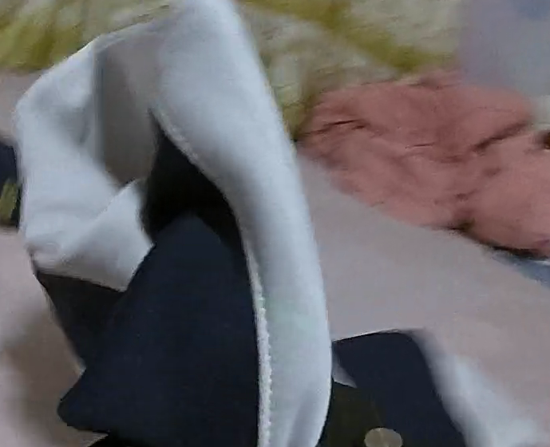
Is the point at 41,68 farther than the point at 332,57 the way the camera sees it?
No

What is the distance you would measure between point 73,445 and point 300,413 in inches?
6.51

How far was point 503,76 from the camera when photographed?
4.873 feet

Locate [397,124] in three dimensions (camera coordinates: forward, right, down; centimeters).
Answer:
(115.2, 30.1, -24.1)

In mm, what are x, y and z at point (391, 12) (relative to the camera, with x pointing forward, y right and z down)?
(1291, 340, -606)

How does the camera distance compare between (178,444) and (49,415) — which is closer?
(178,444)

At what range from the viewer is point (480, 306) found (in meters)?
0.609

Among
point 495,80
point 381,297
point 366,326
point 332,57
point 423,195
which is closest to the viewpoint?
point 366,326

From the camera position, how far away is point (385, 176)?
1095 mm

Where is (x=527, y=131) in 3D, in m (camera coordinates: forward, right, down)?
(1.091, 0.631, -0.227)

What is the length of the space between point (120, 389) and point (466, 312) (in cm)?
56.3

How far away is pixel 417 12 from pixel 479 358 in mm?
1173

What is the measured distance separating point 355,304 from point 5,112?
1.992ft

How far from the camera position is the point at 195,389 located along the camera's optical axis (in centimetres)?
7.5

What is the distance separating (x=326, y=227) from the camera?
2.355 feet

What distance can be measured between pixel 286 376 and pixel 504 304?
0.676 m

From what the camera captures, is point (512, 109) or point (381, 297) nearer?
point (381, 297)

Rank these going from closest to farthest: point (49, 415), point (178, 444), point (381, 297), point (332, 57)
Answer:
point (178, 444) < point (49, 415) < point (381, 297) < point (332, 57)

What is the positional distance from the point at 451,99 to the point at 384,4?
0.369m

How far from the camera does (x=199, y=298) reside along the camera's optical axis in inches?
3.09

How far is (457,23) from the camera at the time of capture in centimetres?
136.8

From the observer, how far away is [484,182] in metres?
1.021

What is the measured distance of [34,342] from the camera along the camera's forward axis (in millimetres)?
247
